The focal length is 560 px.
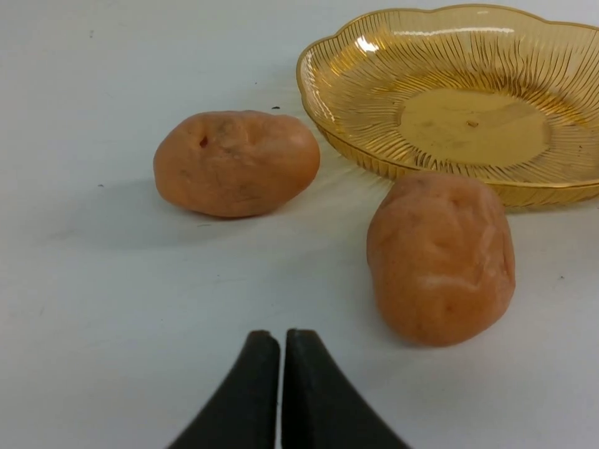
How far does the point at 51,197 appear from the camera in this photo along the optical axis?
0.348m

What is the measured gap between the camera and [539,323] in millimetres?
282

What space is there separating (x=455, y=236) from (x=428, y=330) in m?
0.042

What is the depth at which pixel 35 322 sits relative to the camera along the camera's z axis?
0.901 feet

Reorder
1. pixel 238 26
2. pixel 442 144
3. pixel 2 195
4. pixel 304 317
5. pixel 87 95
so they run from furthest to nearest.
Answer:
1. pixel 238 26
2. pixel 87 95
3. pixel 442 144
4. pixel 2 195
5. pixel 304 317

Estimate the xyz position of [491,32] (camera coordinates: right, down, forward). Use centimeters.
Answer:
(15.2, -15.2, 46.0)

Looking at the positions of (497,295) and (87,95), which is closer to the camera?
(497,295)

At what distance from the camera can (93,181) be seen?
362mm

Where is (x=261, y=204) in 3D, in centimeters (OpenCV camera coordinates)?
(-2.2, -1.1, 32.0)

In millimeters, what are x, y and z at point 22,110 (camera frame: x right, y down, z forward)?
(-214, -89, 428)

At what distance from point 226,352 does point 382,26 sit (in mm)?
305

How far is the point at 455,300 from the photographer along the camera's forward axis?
232 mm

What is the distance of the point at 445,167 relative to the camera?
37.1 centimetres

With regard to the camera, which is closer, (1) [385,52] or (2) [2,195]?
(2) [2,195]

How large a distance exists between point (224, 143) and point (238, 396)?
0.227 m

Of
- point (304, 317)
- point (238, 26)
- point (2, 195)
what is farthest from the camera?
point (238, 26)

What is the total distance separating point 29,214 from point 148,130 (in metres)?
0.109

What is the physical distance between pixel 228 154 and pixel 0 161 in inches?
7.19

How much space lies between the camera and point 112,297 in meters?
0.288

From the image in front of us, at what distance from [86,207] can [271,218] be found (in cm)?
11.4

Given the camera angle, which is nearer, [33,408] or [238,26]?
[33,408]

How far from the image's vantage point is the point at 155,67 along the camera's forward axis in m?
0.484

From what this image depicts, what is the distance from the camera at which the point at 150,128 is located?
0.411m
